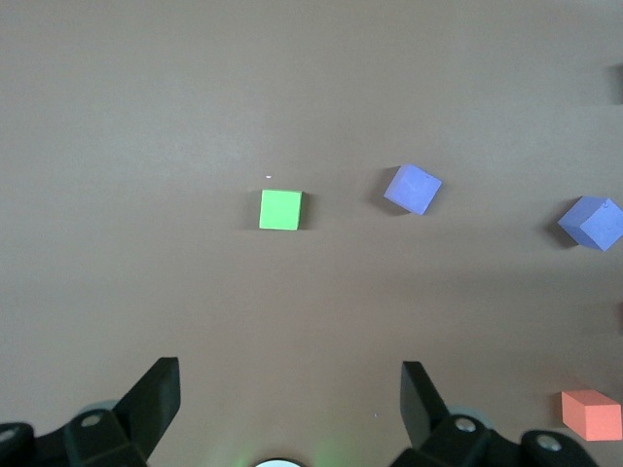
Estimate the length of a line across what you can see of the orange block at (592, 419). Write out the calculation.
Actual span ≈ 8.6 cm
Endpoints: (592, 390), (592, 440)
Span in pixels = 440 - 390 = 50 px
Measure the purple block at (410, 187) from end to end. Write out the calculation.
Actual span ≈ 6.6 cm
Endpoints: (394, 178), (431, 199)
Span in pixels = √((431 - 394)² + (199 - 178)²) = 43 px
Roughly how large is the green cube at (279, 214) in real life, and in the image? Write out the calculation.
Actual span ≈ 6.1 cm
Endpoints: (278, 229), (282, 191)
Span in pixels = √((282 - 278)² + (229 - 191)²) = 38 px
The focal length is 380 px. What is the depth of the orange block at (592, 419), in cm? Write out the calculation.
Distance from the camera = focal length · actual span / span in pixels = 380 · 8.6 / 50 = 65.4 cm
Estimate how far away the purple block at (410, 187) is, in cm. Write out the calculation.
Distance from the camera = focal length · actual span / span in pixels = 380 · 6.6 / 43 = 58.3 cm
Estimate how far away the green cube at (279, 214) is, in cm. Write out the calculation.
Distance from the camera = focal length · actual span / span in pixels = 380 · 6.1 / 38 = 61.0 cm
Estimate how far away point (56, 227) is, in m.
0.657
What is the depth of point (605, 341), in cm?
67.8
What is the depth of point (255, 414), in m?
0.705
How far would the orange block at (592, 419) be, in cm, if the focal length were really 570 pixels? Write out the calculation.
Distance from the camera = focal length · actual span / span in pixels = 570 · 8.6 / 50 = 98.0 cm
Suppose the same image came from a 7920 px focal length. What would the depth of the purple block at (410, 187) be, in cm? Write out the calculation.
Distance from the camera = focal length · actual span / span in pixels = 7920 · 6.6 / 43 = 1215.6 cm
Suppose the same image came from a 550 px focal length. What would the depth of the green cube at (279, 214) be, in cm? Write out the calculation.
Distance from the camera = focal length · actual span / span in pixels = 550 · 6.1 / 38 = 88.3 cm
